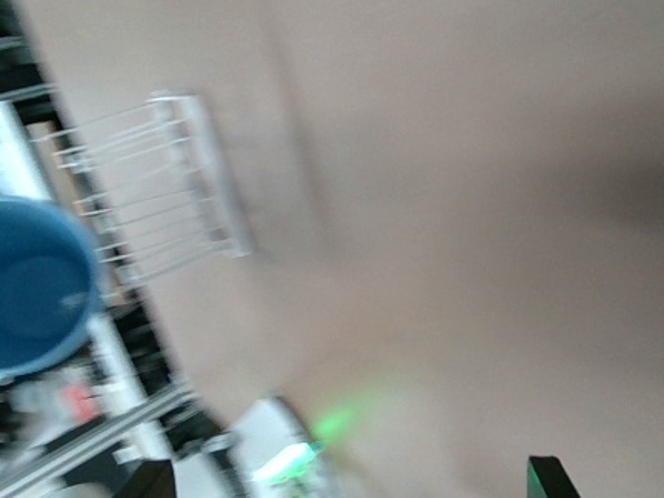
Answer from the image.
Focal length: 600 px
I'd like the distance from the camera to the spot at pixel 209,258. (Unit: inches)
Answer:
It's roughly 40.8in from the lens.
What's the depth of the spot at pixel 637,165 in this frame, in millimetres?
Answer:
323mm, roughly.
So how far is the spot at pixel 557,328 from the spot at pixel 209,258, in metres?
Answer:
My estimate is 0.714m.
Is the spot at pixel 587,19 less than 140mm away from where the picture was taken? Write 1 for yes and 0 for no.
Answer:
0
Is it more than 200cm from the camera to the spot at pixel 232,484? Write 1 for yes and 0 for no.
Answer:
0
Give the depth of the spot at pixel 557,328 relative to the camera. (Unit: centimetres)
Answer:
The spot at pixel 557,328 sits about 43.0cm away.
